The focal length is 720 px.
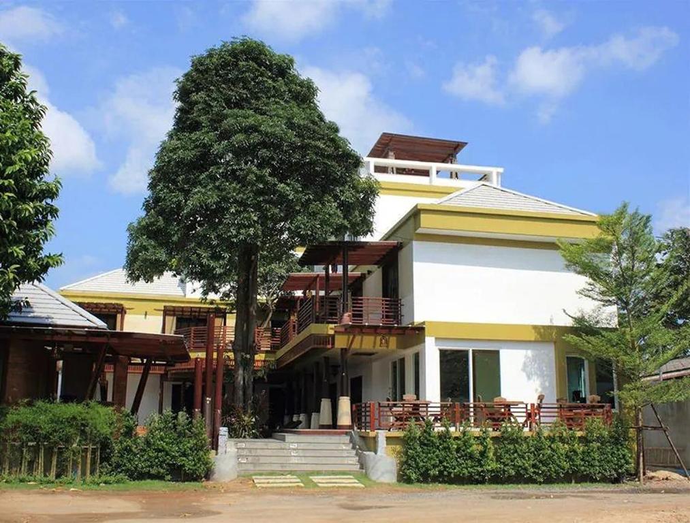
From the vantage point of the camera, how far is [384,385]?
23.8m

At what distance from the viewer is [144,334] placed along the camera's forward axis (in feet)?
54.6

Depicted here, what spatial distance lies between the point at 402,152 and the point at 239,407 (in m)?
17.6

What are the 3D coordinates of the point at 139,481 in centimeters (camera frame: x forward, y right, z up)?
(1544, -439, -471)

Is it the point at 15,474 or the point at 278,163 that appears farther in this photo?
the point at 278,163

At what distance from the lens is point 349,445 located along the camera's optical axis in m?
19.0

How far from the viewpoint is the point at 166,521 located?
11.0 meters

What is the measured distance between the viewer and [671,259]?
18.2 meters

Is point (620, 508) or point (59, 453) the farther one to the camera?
point (59, 453)

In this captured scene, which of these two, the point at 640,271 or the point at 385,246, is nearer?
the point at 640,271

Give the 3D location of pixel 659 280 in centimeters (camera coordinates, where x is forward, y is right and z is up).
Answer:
(1825, 795, -47)

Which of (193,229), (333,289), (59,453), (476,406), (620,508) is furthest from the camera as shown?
(333,289)

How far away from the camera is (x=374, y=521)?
36.2ft

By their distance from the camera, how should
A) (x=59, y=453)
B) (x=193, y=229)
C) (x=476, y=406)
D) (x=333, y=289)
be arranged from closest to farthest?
(x=59, y=453)
(x=476, y=406)
(x=193, y=229)
(x=333, y=289)

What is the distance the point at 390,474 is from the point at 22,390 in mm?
9032

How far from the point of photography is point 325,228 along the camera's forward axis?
20.3 metres

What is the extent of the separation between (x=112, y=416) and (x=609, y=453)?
467 inches

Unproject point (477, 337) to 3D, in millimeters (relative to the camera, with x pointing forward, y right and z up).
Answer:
(19984, 3672, -2100)

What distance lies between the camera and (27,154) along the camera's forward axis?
13.5 m

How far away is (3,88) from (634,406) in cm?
1609

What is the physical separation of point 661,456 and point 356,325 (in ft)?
33.0

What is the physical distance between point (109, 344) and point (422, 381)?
8.22 m

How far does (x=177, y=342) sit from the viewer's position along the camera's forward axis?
17.7 m
